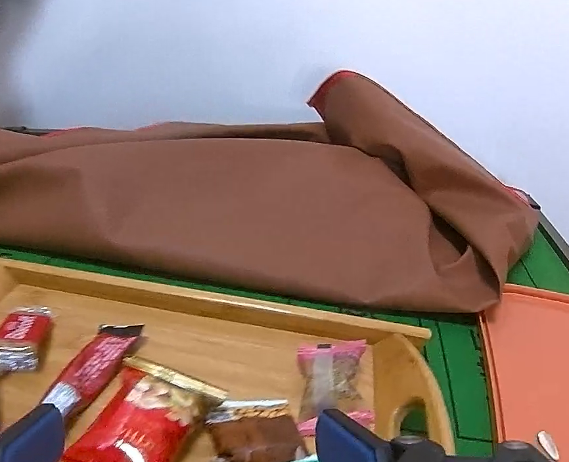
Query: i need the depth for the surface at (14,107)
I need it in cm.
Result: 99 cm
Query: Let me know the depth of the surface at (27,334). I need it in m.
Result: 0.29 m
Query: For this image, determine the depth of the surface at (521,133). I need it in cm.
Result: 88 cm
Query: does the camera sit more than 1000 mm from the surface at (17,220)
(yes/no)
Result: No
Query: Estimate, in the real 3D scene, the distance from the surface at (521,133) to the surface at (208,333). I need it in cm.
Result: 79 cm
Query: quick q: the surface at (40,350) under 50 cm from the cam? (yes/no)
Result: Yes
